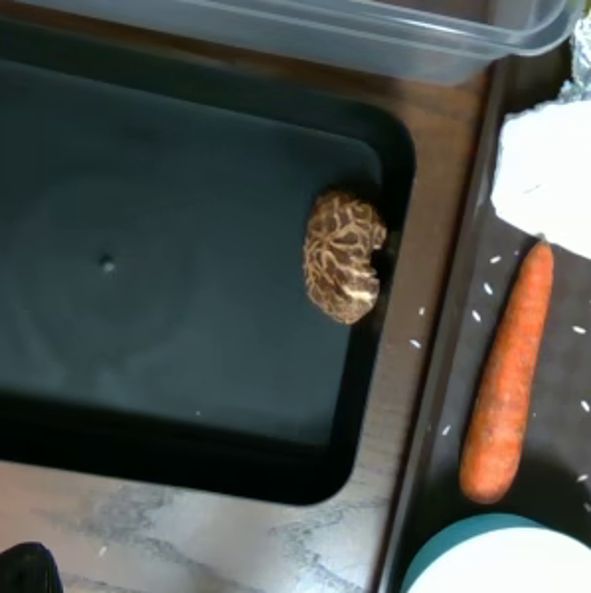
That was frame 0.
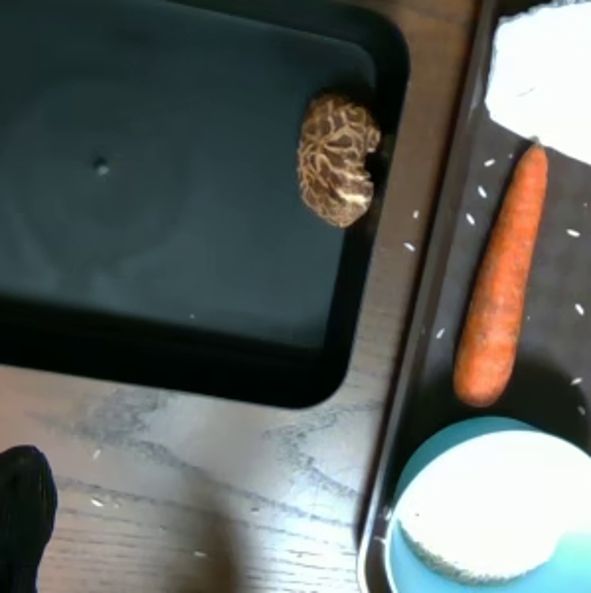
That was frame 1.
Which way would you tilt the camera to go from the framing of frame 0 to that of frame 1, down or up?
down
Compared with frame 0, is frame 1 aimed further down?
yes
